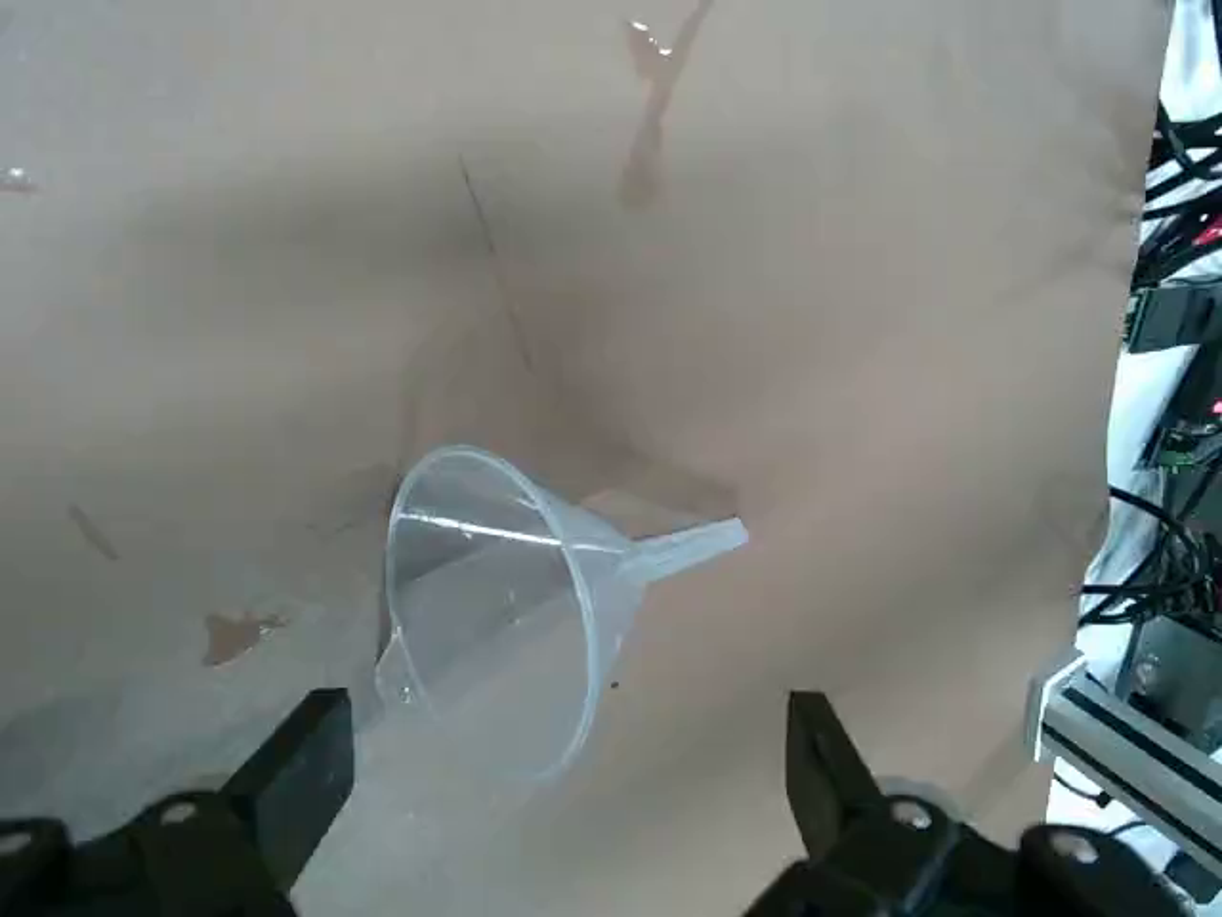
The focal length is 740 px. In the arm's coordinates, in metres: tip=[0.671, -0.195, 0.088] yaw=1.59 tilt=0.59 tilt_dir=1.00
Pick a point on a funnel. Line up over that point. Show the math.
Funnel: pixel (516, 591)
Going straight down, the gripper lands at: (446, 522)
Gap right in the picture ≈ 0.020 m
Gap up in the picture ≈ -0.032 m
Picture right, in the arm's axes = (cos(yaw), sin(yaw)) = (cos(1.59), sin(1.59)) = (-0.019, 1.000)
Picture up, in the arm's axes = (-sin(yaw), cos(yaw)) = (-1.000, -0.019)
Move = gap right * picture right + gap up * picture up = 0.020 * (-0.019, 1.000) + (-0.032) * (-1.000, -0.019) = (0.032, 0.021) m
Goal = tip + move = (0.671, -0.195) + (0.032, 0.021) = (0.703, -0.174) m
Distance to move = sqrt(0.032^2 + 0.021^2) = 0.038 m
Lined up already (within 0.02 m)? 0.038 >= 0.02, so no
